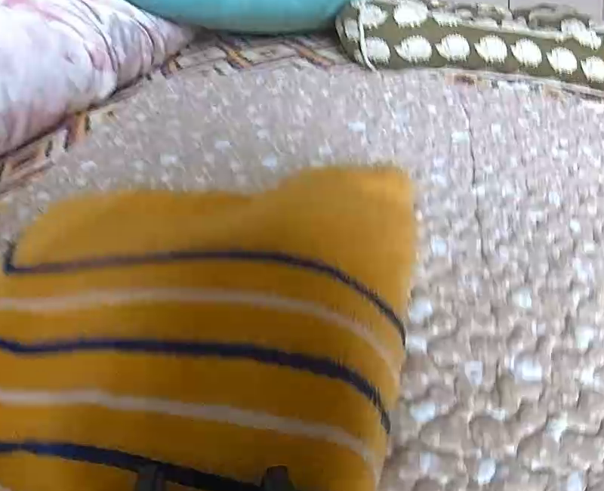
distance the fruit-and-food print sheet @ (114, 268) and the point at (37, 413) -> I'd need a view that shows the fruit-and-food print sheet, and this one doesn't.
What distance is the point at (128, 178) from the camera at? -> roughly 38.4 centimeters
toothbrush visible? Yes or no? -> no
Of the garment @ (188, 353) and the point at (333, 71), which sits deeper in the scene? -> the point at (333, 71)
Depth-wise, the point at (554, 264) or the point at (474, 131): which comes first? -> the point at (554, 264)
